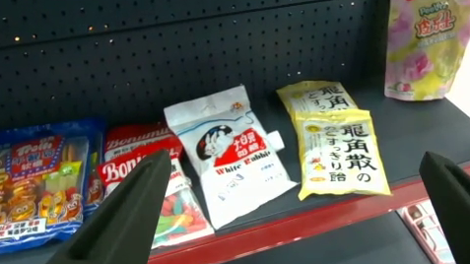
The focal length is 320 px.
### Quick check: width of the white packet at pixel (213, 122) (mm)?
Looks like 123mm.

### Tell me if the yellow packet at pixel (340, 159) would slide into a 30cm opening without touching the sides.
yes

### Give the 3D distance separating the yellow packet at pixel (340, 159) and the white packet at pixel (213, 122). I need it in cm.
I get 21.1cm.

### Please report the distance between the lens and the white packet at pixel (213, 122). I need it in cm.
Approximately 51.8cm.

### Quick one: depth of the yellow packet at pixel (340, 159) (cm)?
Roughly 50.1cm.

